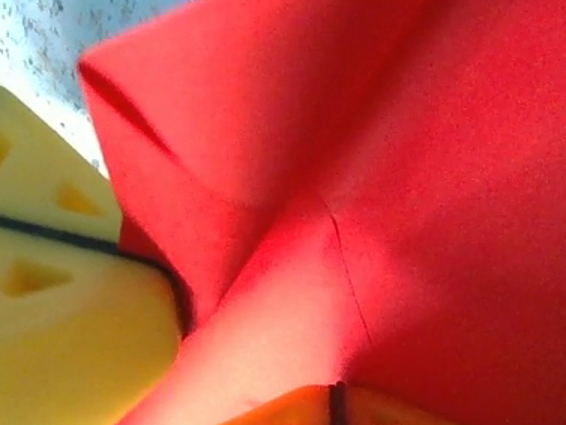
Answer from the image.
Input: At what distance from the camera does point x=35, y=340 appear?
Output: Somewhere near 2.2in.
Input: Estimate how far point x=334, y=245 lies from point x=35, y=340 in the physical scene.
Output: Best guess: 1.6in.
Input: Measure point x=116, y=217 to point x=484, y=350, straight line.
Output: About 1.8in.
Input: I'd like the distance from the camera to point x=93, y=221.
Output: 2.7in.
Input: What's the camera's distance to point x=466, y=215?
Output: 2.7in or so.
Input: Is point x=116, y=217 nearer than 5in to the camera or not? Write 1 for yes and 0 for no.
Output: 1
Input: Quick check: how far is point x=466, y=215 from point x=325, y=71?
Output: Roughly 1.0in.
